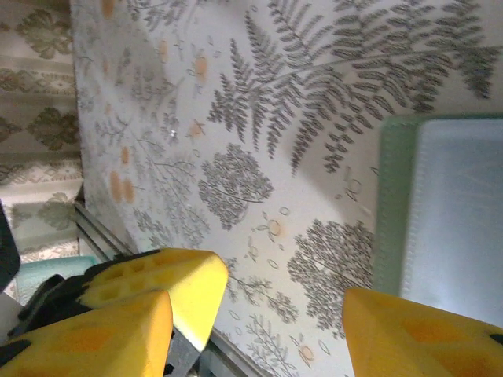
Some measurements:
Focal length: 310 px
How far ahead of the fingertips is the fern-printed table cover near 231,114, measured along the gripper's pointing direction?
Close to 12.5 centimeters.
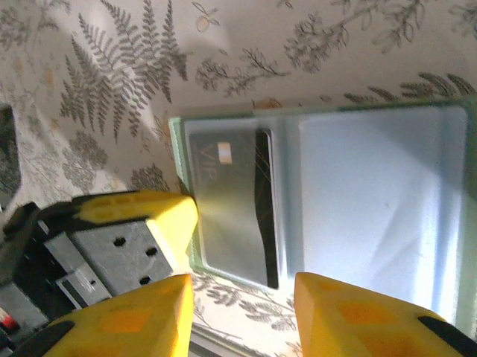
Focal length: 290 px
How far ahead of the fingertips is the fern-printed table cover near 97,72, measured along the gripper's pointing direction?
Close to 16.7 centimeters.
